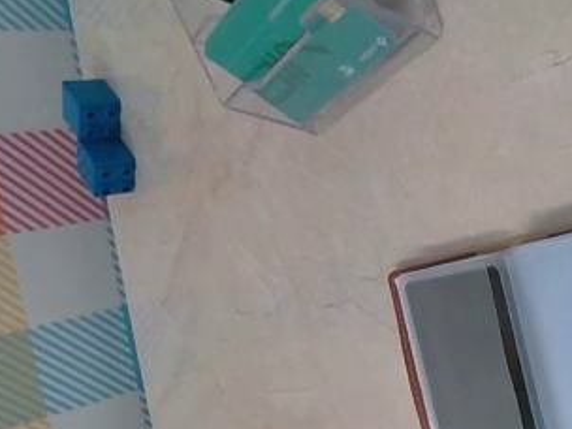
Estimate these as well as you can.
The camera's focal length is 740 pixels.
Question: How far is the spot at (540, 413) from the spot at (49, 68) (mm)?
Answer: 595 mm

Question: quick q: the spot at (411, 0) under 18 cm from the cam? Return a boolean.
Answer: false

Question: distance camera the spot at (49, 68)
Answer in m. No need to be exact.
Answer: 0.73 m

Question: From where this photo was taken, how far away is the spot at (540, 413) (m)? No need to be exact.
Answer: 0.26 m

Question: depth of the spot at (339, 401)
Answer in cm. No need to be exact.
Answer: 40 cm

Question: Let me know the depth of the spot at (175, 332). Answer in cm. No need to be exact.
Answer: 60 cm

